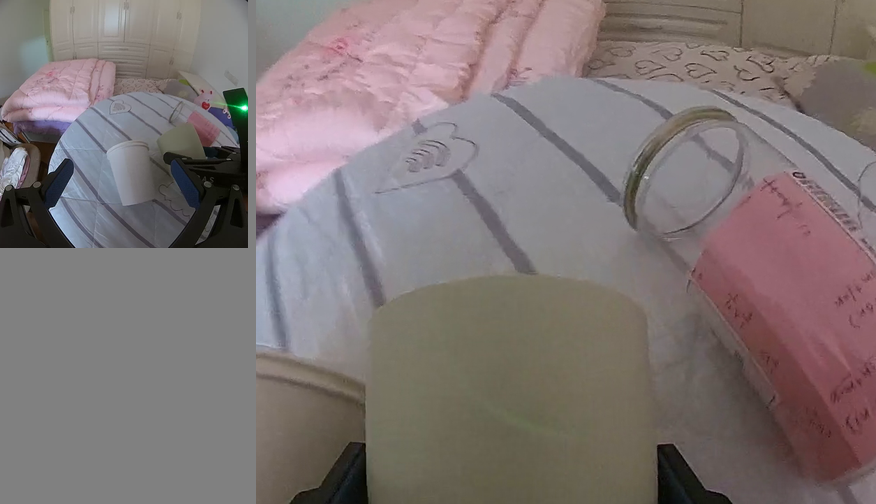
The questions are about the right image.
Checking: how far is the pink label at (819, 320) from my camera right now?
0.106 m.
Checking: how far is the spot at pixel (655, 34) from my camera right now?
1.617 m.
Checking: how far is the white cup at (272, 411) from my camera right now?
0.103 m.
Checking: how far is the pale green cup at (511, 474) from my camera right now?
0.071 m.
